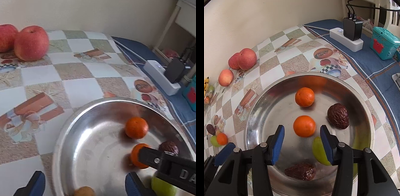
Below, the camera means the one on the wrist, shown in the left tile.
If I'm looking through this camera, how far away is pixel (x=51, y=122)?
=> 8.2 inches
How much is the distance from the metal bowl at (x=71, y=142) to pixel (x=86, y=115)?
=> 1.7 inches
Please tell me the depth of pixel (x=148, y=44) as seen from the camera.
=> 25.2 inches
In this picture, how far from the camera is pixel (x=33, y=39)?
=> 10.4 inches
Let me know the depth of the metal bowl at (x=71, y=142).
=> 7.0 inches
